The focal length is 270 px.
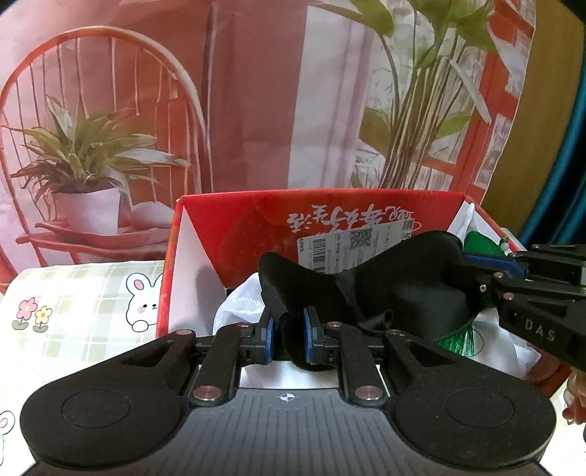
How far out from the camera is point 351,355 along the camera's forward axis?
0.08m

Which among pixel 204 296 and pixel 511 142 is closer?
pixel 204 296

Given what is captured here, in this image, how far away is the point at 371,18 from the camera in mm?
228

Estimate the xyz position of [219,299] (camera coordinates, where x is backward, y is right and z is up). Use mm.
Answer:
(-237, -61, -46)

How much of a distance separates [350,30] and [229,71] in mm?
150

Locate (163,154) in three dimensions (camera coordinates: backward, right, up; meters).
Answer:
(-0.322, -0.164, 0.123)

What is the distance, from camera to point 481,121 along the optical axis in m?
0.32

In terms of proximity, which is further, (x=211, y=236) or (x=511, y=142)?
(x=511, y=142)

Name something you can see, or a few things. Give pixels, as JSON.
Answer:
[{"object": "black sleep mask", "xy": [366, 286]}]

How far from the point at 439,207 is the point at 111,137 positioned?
40.8 centimetres

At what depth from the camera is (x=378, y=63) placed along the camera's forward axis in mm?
270

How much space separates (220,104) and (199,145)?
62mm

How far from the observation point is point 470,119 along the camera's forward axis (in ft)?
1.05

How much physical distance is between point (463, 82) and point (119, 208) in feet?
1.78

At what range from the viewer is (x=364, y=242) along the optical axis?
0.27 metres

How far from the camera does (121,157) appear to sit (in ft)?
1.02

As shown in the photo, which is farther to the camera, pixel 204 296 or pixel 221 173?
pixel 221 173

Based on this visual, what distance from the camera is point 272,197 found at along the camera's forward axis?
0.22 metres
